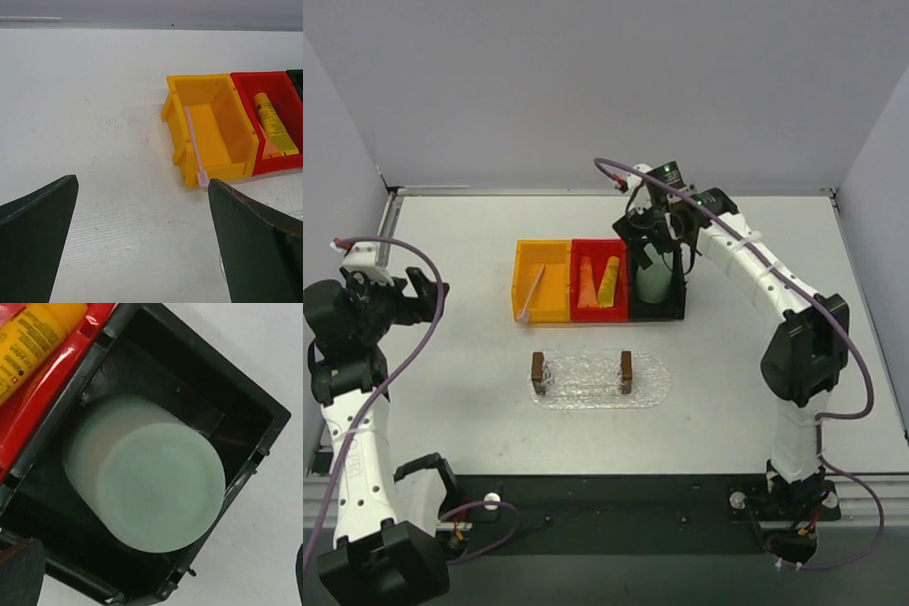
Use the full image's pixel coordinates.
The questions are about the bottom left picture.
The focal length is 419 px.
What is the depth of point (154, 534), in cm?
19.1
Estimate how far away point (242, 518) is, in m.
0.349
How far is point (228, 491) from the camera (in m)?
0.255
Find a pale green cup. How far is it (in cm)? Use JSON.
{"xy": [147, 473], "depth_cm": 18.4}
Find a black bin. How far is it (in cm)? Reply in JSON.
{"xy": [248, 403], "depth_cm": 25.5}
